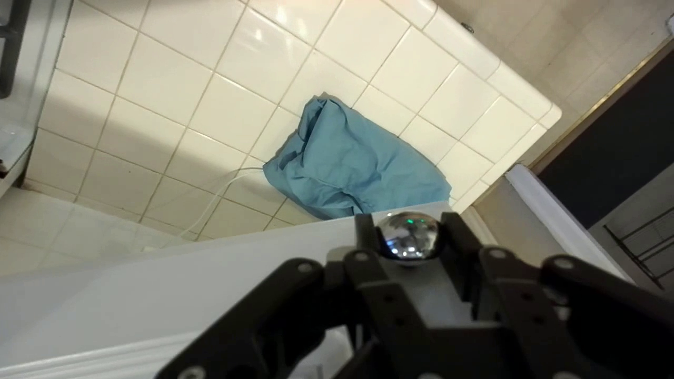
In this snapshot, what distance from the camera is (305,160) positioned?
2.120 ft

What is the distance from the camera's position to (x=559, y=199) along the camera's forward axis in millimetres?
2199

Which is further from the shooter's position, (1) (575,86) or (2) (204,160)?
(1) (575,86)

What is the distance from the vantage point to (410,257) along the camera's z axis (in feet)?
0.525

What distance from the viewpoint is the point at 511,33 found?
158.4 cm

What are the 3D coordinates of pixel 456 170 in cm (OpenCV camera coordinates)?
(24.1, -4.5, 79.9)

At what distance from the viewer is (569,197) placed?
2192 mm

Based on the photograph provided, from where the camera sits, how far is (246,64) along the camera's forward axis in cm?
60.8

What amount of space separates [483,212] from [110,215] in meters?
2.134

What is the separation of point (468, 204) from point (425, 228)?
744mm

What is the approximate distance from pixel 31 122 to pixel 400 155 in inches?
24.32

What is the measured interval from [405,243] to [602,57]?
202.3 centimetres

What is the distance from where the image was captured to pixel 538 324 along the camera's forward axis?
8.7 centimetres

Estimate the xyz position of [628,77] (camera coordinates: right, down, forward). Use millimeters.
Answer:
(1341, -534, 1792)

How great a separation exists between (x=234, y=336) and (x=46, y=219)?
776 millimetres

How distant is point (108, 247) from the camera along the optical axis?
2.357ft

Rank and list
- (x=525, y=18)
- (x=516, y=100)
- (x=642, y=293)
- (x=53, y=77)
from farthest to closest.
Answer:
(x=525, y=18)
(x=516, y=100)
(x=53, y=77)
(x=642, y=293)

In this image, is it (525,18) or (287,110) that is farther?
(525,18)

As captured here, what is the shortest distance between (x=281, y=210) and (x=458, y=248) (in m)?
0.688

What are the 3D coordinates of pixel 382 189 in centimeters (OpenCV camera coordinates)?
(8.0, -0.5, 72.6)

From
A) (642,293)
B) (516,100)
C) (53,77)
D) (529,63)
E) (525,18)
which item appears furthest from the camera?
(529,63)

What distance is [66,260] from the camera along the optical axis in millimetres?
657

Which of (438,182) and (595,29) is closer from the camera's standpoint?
(438,182)
